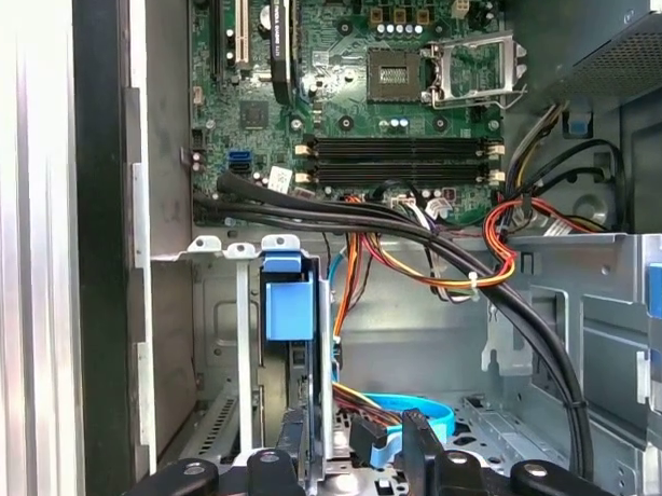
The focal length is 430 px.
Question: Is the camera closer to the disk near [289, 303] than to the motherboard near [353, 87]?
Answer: yes

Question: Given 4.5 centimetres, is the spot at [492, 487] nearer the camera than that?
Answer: no

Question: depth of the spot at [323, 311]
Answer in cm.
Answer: 20.6

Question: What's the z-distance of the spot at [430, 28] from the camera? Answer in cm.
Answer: 33.8

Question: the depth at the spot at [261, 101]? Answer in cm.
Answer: 33.3

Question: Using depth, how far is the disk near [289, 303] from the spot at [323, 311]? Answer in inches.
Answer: 0.8

